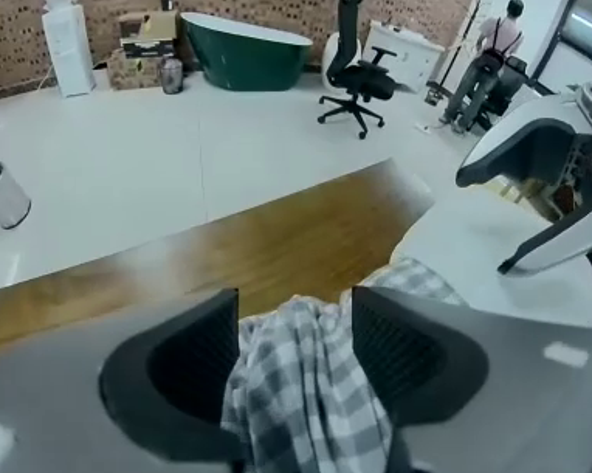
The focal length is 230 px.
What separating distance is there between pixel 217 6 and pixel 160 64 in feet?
3.087

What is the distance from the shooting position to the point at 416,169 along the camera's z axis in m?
1.848

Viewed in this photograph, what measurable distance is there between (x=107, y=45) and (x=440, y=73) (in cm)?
541.2

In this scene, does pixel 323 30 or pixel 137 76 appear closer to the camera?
pixel 137 76

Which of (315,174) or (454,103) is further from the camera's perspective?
(454,103)

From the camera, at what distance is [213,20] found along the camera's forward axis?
170.6cm

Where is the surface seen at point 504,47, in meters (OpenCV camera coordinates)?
(2.553, -2.093, 1.657)

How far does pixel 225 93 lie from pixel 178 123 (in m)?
0.681

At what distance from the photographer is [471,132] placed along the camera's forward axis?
270.6 cm

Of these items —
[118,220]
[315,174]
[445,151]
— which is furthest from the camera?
[445,151]

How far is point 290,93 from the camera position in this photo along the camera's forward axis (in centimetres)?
223.4

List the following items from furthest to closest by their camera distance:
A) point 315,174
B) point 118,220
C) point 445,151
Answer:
point 445,151, point 315,174, point 118,220

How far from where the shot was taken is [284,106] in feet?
6.754

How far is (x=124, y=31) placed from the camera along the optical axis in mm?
1380

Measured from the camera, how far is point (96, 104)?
63.21 inches

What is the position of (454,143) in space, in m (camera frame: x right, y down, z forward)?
(1.910, -1.026, 2.345)

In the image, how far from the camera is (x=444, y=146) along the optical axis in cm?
223.1

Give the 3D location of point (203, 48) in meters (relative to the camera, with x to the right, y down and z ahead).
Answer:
(-0.892, -1.708, 1.679)

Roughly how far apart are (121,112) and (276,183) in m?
1.587

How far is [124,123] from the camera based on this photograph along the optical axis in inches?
60.42

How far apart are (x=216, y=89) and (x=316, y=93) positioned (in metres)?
1.129

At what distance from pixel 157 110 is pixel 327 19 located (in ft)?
7.932
